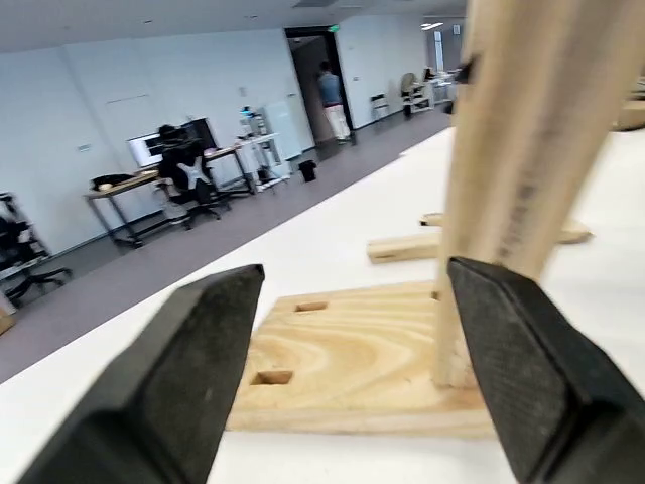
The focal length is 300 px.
Estimate the distance from the camera to the point at 229,388.
7.5 centimeters
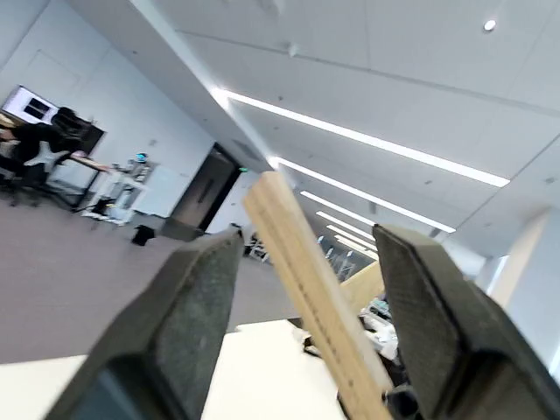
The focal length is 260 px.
Estimate the distance from the camera to the point at 164,383.
5.2 centimeters
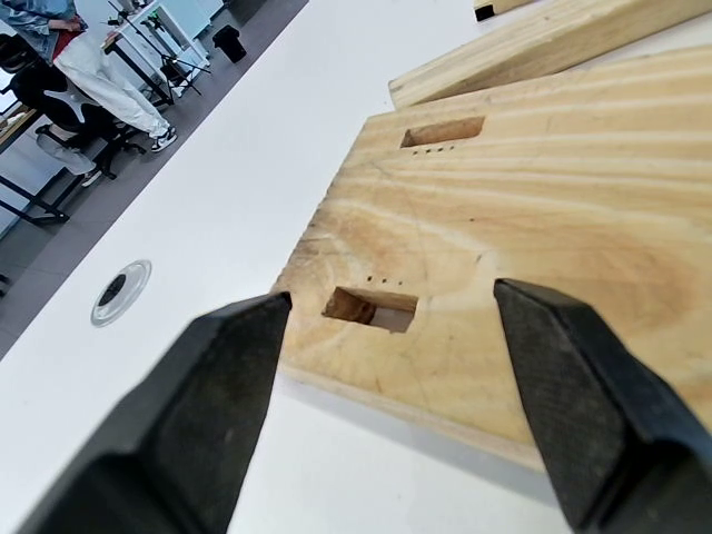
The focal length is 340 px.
Estimate the distance from the camera to the point at 154,276.
26.1 centimeters
